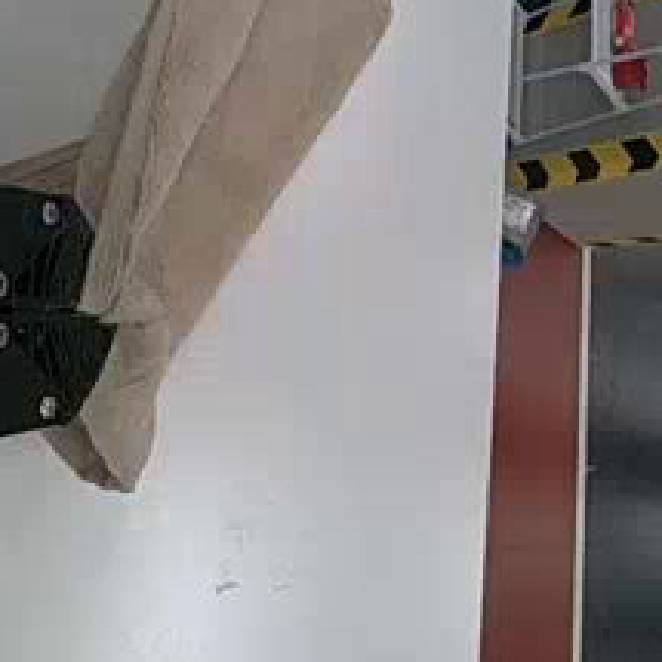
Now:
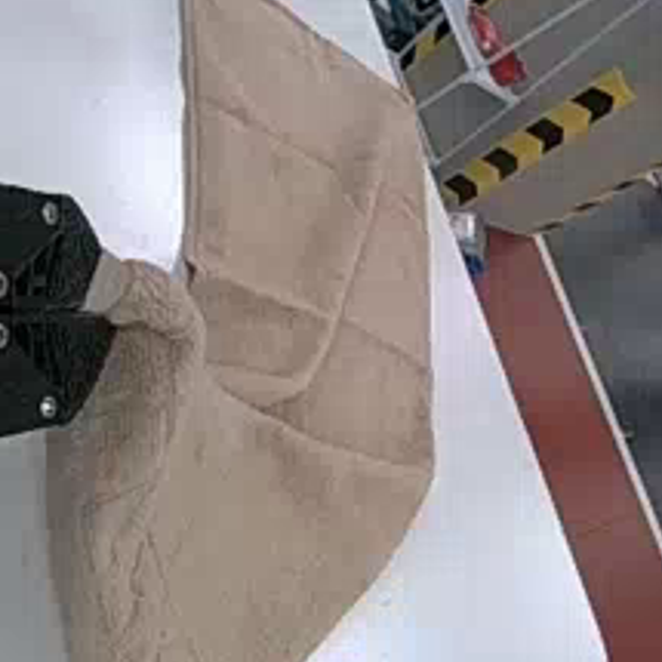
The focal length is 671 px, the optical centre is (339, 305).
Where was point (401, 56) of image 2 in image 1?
[529, 18]
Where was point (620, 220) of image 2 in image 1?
out of view
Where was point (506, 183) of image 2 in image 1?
[579, 187]
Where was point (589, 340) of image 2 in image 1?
[593, 367]
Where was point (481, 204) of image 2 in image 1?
[546, 199]
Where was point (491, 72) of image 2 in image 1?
[611, 70]
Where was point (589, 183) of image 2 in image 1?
[661, 218]
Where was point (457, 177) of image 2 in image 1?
[534, 162]
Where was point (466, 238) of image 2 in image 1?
[516, 226]
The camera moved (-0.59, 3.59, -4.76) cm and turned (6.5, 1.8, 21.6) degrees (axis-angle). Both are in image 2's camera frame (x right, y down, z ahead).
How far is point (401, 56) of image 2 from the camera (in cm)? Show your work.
In image 1: (529, 18)
Lens distortion: small
Corrected for the turn = (529, 18) rotated by (-6.5, -1.8, -21.6) degrees = (400, 61)
Parallax in y = 61 - 56 = 5 px, too small to triangulate
Depth by eye ≈ 278.6 cm
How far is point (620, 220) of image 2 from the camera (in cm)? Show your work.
In image 1: out of view, so can't triangulate
Depth by eye ≈ 469.0 cm
